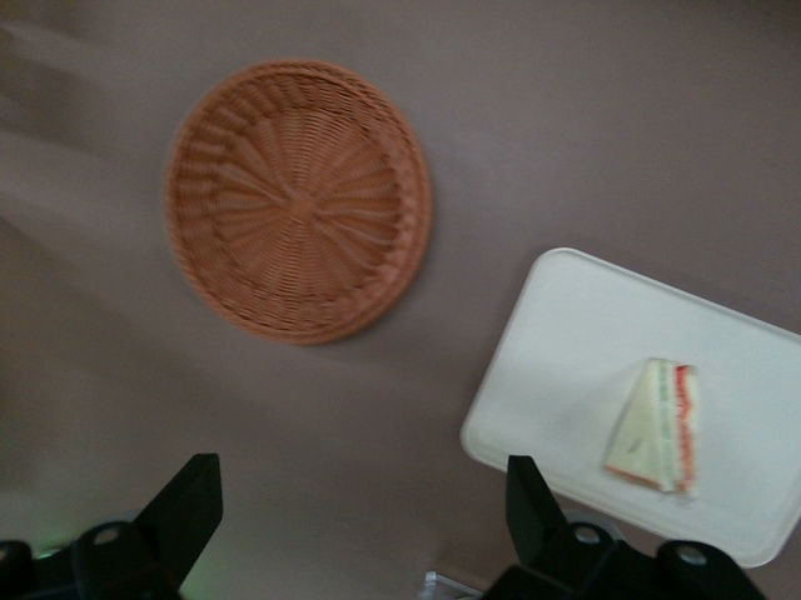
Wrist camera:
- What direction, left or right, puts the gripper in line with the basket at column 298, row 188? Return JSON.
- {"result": "left"}
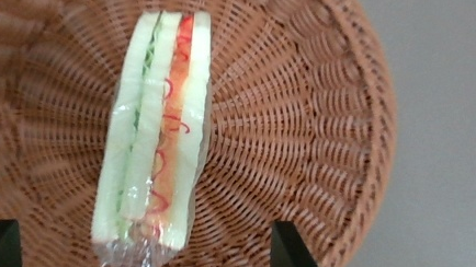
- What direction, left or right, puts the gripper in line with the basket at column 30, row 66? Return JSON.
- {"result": "left"}
